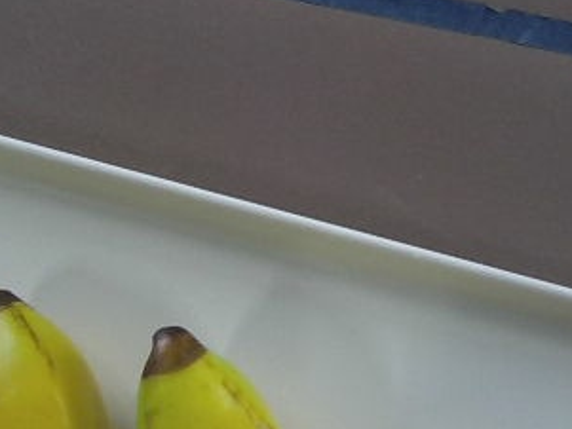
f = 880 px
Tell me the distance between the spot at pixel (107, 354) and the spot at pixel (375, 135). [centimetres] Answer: About 9 centimetres apart.
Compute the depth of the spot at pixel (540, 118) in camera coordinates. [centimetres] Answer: 25 centimetres from the camera.
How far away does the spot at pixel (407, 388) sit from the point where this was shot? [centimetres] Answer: The spot at pixel (407, 388) sits about 23 centimetres away.
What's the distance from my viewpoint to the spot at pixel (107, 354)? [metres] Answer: It's 0.23 metres away.
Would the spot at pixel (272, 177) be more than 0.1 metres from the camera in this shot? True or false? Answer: True
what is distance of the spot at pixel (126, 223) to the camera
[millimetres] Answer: The spot at pixel (126, 223) sits about 236 millimetres away.
